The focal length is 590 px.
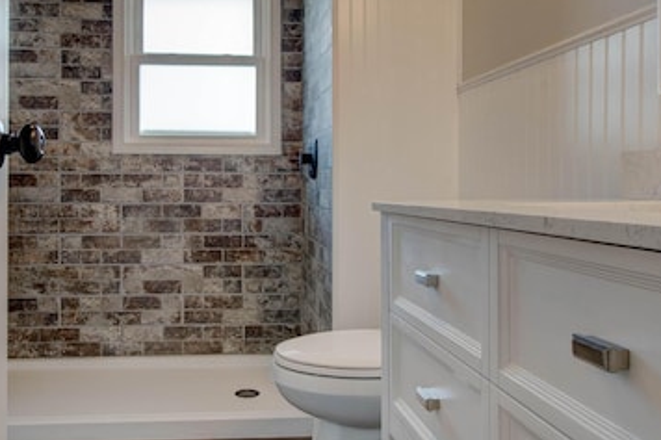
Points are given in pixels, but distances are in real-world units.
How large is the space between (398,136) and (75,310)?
6.22 feet

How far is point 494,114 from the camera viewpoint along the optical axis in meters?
1.98

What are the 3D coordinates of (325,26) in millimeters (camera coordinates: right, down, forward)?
(-23, -790, 2376)

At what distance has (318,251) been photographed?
2634mm

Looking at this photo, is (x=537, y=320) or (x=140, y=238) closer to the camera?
(x=537, y=320)

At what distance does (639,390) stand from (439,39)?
1861mm

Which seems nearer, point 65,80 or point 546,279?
point 546,279

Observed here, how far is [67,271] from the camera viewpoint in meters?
2.94

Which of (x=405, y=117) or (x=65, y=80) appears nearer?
(x=405, y=117)

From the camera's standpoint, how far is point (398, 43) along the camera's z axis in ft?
7.27

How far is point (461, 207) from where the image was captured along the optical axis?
0.97m

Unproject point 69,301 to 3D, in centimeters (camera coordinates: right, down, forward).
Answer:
(-135, 42, 296)

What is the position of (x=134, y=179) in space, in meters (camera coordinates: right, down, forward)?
(-1.02, -0.21, 2.98)

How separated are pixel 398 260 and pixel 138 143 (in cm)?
214

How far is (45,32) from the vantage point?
2830mm

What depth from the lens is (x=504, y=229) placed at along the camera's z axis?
0.79 meters

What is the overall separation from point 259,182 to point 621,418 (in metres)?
2.60

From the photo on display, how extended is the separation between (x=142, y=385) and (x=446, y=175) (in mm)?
1709

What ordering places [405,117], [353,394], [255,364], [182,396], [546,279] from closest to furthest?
[546,279]
[353,394]
[405,117]
[182,396]
[255,364]

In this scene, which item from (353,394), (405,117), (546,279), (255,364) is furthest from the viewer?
(255,364)

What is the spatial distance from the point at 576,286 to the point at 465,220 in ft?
0.80

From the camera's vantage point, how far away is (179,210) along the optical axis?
3.03 m

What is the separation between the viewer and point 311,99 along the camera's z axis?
281cm
